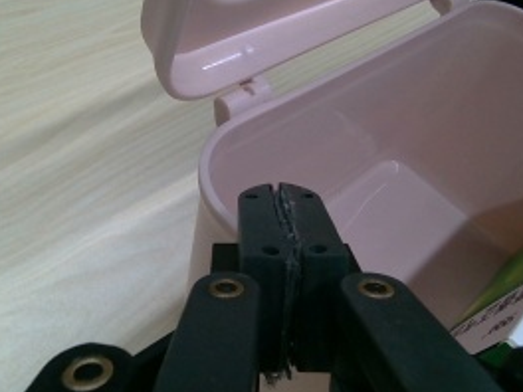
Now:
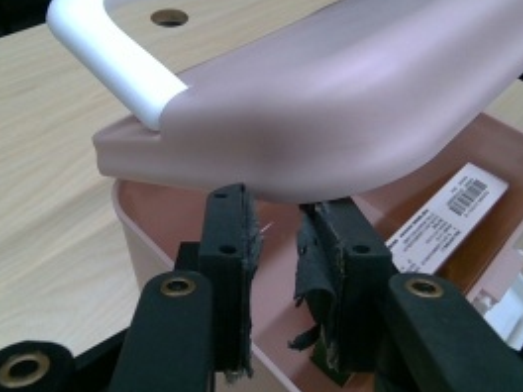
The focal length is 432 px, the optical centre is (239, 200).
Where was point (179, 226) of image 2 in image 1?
hidden
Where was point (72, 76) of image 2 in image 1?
[86, 1]
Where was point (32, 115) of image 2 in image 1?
[35, 45]
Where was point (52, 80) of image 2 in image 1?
[61, 3]
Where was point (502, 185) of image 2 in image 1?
out of view
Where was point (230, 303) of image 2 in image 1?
on the gripper
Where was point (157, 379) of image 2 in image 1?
on the gripper
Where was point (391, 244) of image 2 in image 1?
out of view
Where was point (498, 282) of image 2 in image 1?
out of view
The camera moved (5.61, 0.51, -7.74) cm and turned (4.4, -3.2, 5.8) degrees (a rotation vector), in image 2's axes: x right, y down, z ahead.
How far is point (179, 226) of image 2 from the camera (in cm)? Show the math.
In image 1: hidden, so can't triangulate
Depth: about 27.2 cm
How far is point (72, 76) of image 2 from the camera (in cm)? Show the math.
In image 1: (86, 1)
Lens distortion: small
Corrected for the turn = (86, 1) rotated by (-4.4, 3.2, -5.8) degrees = (100, 57)
Shift in x = 100 - 72 = 28 px
Pixels from centre = 100 - 239 = -139 px
Depth = (focal length * move right - pixels from centre * move ahead) / shift = (432 * 5.61 - (-139) * (-7.74)) / 28 = (2423.52 - 1075.86) / 28 = 1347.66 / 28 = 48.1 cm
